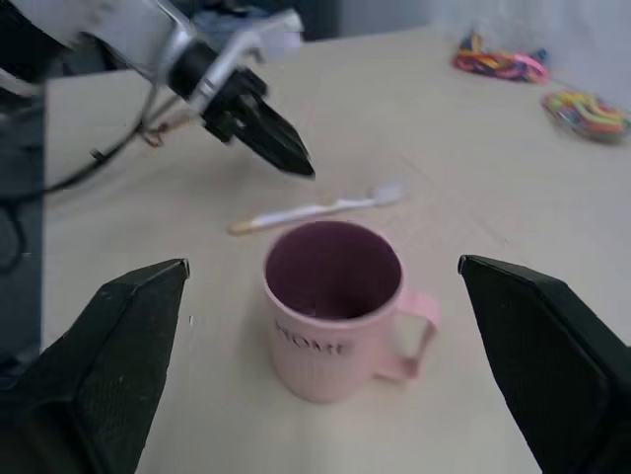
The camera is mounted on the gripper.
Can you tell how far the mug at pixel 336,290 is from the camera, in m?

0.271 meters.

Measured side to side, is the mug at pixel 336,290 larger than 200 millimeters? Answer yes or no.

No.

